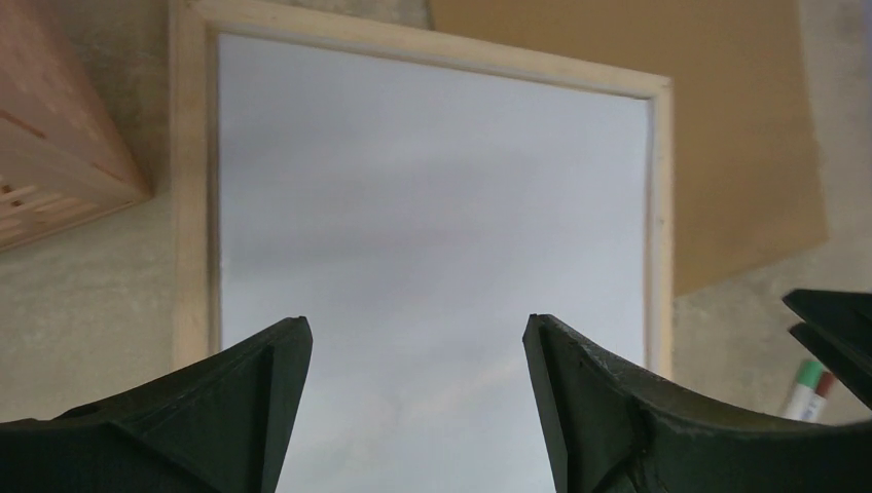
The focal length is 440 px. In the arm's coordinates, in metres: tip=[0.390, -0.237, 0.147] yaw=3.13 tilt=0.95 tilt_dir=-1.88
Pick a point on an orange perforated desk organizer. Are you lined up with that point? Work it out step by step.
Orange perforated desk organizer: pixel (71, 177)
Where the gripper would land, going straight down: (345, 304)
Error right in the image: about -0.112 m
Error up in the image: about 0.050 m
Image right, in the arm's axes = (cos(yaw), sin(yaw)) = (cos(3.13), sin(3.13)) = (-1.000, 0.012)
Image up, in the arm's axes = (-sin(yaw), cos(yaw)) = (-0.012, -1.000)
Move = error right * image right + error up * image up = -0.112 * (-1.000, 0.012) + 0.050 * (-0.012, -1.000) = (0.111, -0.051) m
New position = tip + move = (0.390, -0.237) + (0.111, -0.051) = (0.501, -0.288) m
Distance to move = sqrt(0.111^2 + (-0.051)^2) = 0.122 m
Lined up (within 0.02 m)? 0.122 >= 0.02, so no
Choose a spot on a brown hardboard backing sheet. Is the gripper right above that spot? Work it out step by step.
Brown hardboard backing sheet: pixel (722, 45)
Where the gripper would land, going straight down: (345, 304)
Error right in the image: about 0.335 m
Error up in the image: about 0.231 m
Image right, in the arm's axes = (cos(yaw), sin(yaw)) = (cos(3.13), sin(3.13)) = (-1.000, 0.012)
Image up, in the arm's axes = (-sin(yaw), cos(yaw)) = (-0.012, -1.000)
Move = error right * image right + error up * image up = 0.335 * (-1.000, 0.012) + 0.231 * (-0.012, -1.000) = (-0.338, -0.227) m
New position = tip + move = (0.390, -0.237) + (-0.338, -0.227) = (0.052, -0.464) m
Distance to move = sqrt((-0.338)^2 + (-0.227)^2) = 0.407 m
Lined up (within 0.02 m)? 0.407 >= 0.02, so no
